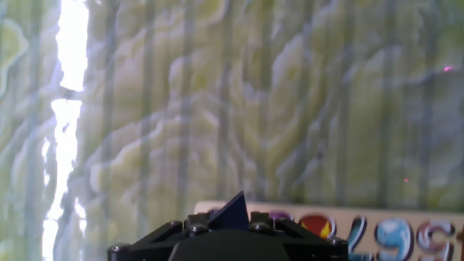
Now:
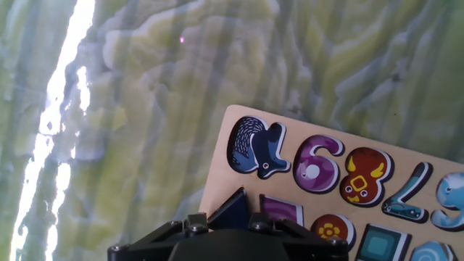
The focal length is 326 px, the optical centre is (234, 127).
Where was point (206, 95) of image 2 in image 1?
[178, 199]
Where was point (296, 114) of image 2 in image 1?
[251, 197]
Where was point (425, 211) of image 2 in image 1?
[372, 255]
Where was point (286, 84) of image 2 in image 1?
[238, 177]
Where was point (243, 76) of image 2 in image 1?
[204, 178]
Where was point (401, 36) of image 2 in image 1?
[315, 125]
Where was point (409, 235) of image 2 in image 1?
out of view
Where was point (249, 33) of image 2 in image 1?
[201, 145]
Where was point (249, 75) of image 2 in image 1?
[208, 176]
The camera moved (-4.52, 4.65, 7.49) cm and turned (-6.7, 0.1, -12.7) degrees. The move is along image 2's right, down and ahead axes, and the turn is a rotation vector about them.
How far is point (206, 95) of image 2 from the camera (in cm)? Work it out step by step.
Same point in image 1: (178, 199)
Lens distortion: small
Corrected for the turn = (178, 199) rotated by (6.7, -0.1, 12.7) degrees = (168, 146)
Shift in y = 146 - 95 = 51 px
Pixels from centre = 146 - 127 = 19 px
Depth = (focal length × move down - pixels from centre × move ahead) / shift = (326 × 4.65 - 19 × 7.49) / 51 = (1515.9 - 142.31) / 51 = 1373.59 / 51 = 26.9 cm
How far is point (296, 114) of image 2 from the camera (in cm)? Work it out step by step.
Same point in image 1: (251, 197)
Lens distortion: small
Corrected for the turn = (251, 197) rotated by (6.7, -0.1, 12.7) degrees = (239, 160)
Shift in x = 239 - 296 = -57 px
Pixels from centre = 239 - 234 = 5 px
Depth = (focal length × move right - pixels from centre × move ahead) / shift = (326 × (-4.52) - 5 × 7.49) / (-57) = (-1473.52 - 37.45) / (-57) = -1510.97 / (-57) = 26.5 cm
